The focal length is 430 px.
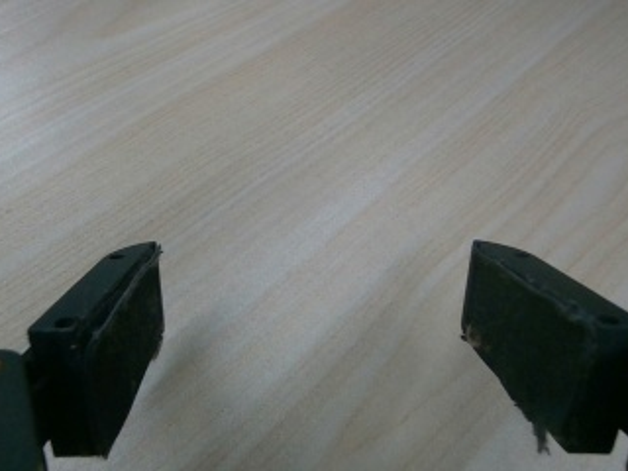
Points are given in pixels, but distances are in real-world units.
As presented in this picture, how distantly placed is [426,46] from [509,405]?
14.6 centimetres

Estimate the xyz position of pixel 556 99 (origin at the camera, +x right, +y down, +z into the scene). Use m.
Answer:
(0.097, -0.055, 0.178)

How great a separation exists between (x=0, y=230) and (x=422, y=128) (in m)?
0.147

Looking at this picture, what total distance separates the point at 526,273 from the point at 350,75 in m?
0.120

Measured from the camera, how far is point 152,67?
165 millimetres

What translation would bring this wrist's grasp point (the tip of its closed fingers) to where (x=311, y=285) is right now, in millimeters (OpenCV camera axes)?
(-2, 7, 11)

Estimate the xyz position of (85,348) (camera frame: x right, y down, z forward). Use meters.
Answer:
(-0.034, 0.017, 0.062)

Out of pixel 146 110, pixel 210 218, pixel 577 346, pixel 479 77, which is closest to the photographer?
pixel 577 346

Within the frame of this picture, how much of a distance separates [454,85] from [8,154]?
0.553 ft

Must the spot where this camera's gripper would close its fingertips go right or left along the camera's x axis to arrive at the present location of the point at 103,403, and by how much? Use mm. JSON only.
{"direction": "left", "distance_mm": 34}

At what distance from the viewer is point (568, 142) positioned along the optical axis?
0.166 metres

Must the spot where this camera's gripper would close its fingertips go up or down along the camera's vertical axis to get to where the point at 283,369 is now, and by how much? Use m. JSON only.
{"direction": "down", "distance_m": 0.028}

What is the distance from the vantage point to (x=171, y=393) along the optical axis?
10.5cm

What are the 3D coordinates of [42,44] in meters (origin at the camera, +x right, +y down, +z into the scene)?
(-0.112, -0.079, 0.166)

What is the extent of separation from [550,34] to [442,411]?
180 millimetres

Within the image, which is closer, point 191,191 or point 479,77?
point 191,191

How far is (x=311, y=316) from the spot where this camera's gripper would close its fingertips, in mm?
17

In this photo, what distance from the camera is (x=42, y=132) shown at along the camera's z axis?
14.3 cm

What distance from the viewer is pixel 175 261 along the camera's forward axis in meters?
0.124

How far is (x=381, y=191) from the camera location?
14.5 cm

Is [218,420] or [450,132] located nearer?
[218,420]

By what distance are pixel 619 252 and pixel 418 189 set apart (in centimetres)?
6.5

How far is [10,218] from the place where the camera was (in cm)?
12.4

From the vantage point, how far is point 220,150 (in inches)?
5.79

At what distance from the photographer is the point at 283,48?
17.9cm

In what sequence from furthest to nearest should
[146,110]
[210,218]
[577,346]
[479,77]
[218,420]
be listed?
1. [479,77]
2. [146,110]
3. [210,218]
4. [218,420]
5. [577,346]

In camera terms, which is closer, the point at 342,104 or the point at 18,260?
the point at 18,260
